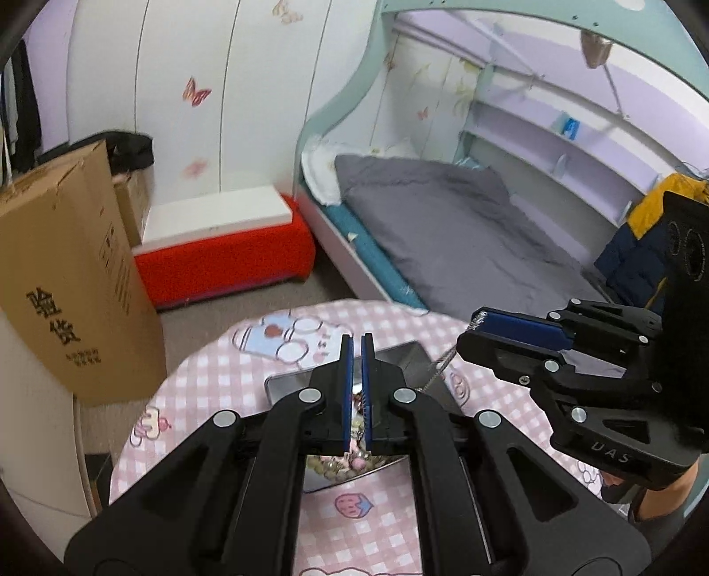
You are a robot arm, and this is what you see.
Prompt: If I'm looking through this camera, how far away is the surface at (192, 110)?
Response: The camera is 82.1 centimetres from the surface at (192, 110).

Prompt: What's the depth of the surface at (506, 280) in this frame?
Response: 80.7 centimetres or so.

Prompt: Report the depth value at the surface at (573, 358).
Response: Estimated at 59.9 centimetres.

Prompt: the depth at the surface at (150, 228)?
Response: Roughly 84.7 centimetres from the viewpoint.

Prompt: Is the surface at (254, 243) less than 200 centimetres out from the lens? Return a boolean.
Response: true

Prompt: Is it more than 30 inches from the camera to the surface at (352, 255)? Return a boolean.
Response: true

